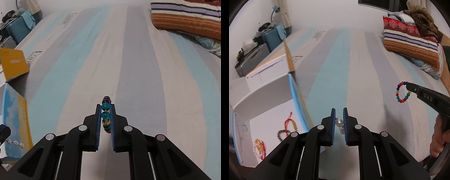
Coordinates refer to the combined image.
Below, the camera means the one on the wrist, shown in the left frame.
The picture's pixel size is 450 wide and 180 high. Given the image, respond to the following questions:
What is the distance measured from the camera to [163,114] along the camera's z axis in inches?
10.39

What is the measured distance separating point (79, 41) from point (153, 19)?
0.501m

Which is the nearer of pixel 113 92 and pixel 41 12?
pixel 113 92

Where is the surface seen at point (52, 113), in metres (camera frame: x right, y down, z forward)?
(-0.175, 0.076, 0.285)

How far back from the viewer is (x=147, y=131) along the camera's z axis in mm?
244

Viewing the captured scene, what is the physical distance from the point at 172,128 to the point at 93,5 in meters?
1.178

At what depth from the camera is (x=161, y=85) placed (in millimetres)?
319

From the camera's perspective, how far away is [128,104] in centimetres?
29.1

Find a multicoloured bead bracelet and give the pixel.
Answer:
[105, 116]

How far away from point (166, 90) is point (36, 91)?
46.4 cm

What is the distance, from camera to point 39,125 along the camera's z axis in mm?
263

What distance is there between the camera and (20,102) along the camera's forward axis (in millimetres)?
271

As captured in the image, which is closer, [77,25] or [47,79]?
[47,79]

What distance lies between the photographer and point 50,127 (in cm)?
26.2

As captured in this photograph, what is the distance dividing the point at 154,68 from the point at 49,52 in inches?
21.18

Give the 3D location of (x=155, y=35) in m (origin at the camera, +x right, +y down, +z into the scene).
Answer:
(0.266, -0.310, 0.518)

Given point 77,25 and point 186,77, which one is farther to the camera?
point 77,25

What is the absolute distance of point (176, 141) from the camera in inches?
8.51
